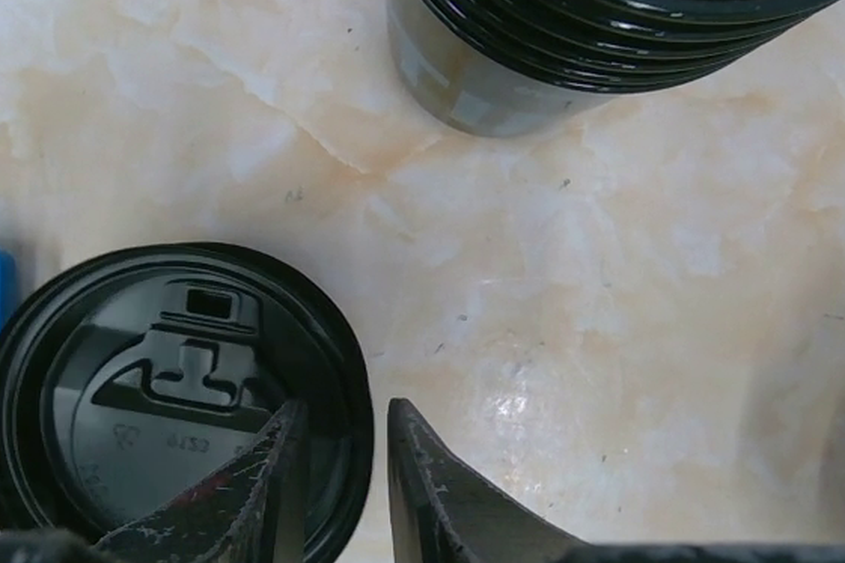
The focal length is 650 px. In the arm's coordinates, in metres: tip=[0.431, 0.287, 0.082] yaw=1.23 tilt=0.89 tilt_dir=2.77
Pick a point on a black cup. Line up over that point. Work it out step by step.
Black cup: pixel (527, 35)
Spot straight below the gripper: (348, 408)
Offset right in the picture ~ 0.027 m
Offset up in the picture ~ 0.065 m
Picture right, in the arm's axes = (cos(yaw), sin(yaw)) = (cos(1.23), sin(1.23)) = (0.334, 0.942)
Picture up, in the arm's axes = (-sin(yaw), cos(yaw)) = (-0.942, 0.334)
Move = offset right * picture right + offset up * picture up = 0.027 * (0.334, 0.942) + 0.065 * (-0.942, 0.334) = (-0.052, 0.047) m
New position = tip + move = (0.431, 0.287) + (-0.052, 0.047) = (0.379, 0.334) m
Distance to move = sqrt((-0.052)**2 + 0.047**2) = 0.070 m
Lined up to begin with (within 0.02 m)? 0.070 >= 0.02, so no
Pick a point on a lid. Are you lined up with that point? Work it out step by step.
Lid: pixel (155, 354)
Spot straight below the gripper: (348, 408)
Offset right in the picture ~ -0.047 m
Offset up in the picture ~ 0.013 m
Picture right, in the arm's axes = (cos(yaw), sin(yaw)) = (cos(1.23), sin(1.23)) = (0.334, 0.942)
Picture up, in the arm's axes = (-sin(yaw), cos(yaw)) = (-0.942, 0.334)
Move = offset right * picture right + offset up * picture up = -0.047 * (0.334, 0.942) + 0.013 * (-0.942, 0.334) = (-0.028, -0.040) m
New position = tip + move = (0.431, 0.287) + (-0.028, -0.040) = (0.403, 0.247) m
Distance to move = sqrt((-0.028)**2 + (-0.040)**2) = 0.049 m
Lined up (within 0.02 m)? 0.049 >= 0.02, so no
